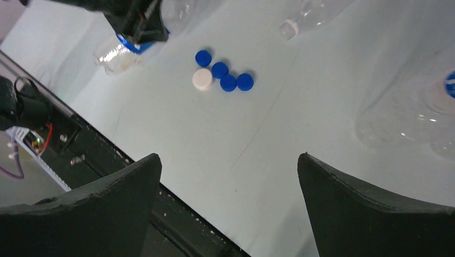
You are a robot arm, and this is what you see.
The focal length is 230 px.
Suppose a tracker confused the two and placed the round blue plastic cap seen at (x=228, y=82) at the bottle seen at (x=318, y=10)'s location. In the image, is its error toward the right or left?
Right
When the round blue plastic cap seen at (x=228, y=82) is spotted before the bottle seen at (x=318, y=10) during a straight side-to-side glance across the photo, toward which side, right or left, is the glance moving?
Right
